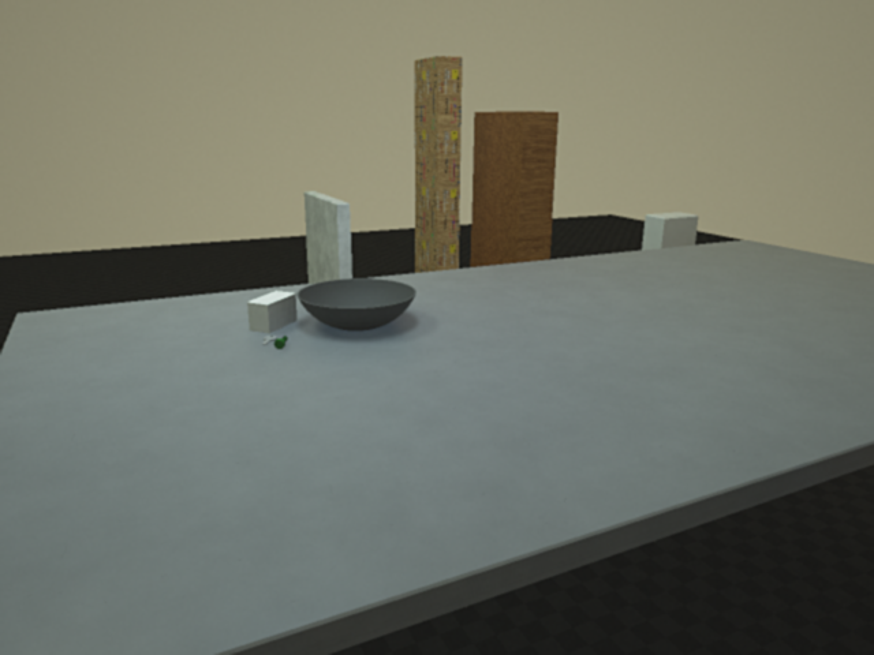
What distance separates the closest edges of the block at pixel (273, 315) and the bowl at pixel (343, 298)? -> Approx. 0.8cm
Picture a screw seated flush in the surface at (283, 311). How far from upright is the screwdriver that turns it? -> Approx. 90°
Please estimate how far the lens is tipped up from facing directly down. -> Approx. 72°
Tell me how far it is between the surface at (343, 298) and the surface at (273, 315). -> Approx. 14.6cm
